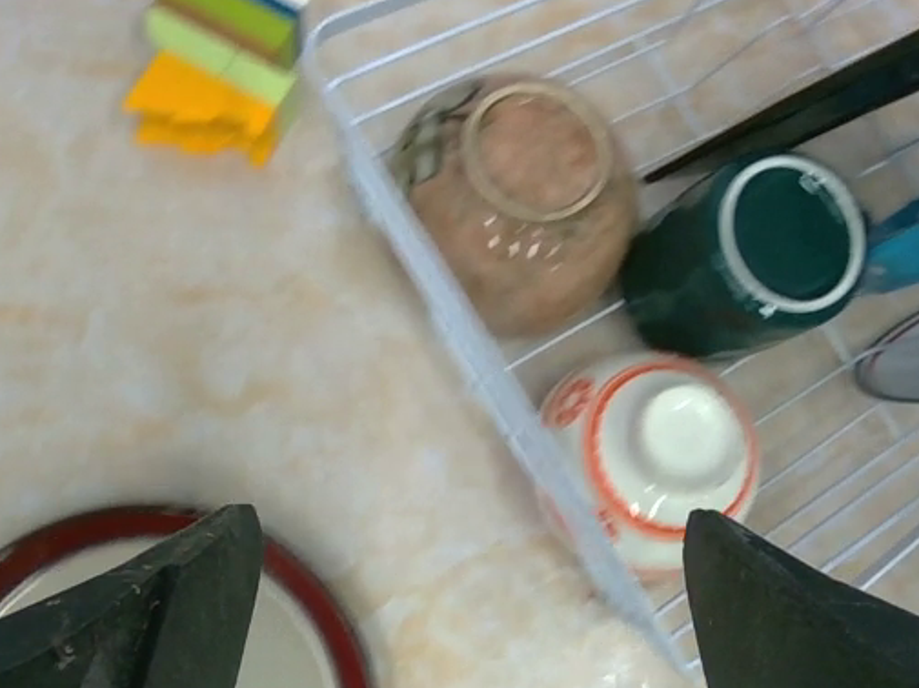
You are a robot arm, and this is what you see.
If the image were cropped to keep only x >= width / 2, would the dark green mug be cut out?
no
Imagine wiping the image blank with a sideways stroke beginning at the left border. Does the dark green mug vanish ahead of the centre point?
no
